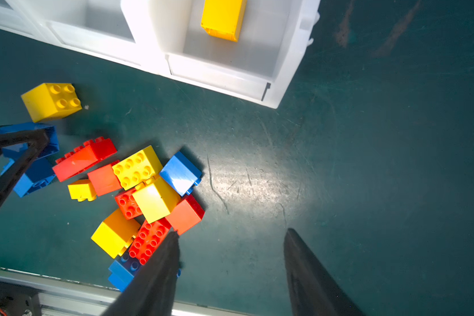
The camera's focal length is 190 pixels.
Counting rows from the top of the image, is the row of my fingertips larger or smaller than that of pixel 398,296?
smaller
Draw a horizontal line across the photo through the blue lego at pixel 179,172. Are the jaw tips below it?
yes
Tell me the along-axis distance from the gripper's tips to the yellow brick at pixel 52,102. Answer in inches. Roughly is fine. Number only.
6
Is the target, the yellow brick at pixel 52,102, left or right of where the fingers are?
left
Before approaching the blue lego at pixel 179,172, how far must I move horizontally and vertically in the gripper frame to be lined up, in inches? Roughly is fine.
2 to the left, 2 down
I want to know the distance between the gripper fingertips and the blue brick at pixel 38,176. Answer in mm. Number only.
285
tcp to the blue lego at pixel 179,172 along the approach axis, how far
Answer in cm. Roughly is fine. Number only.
12
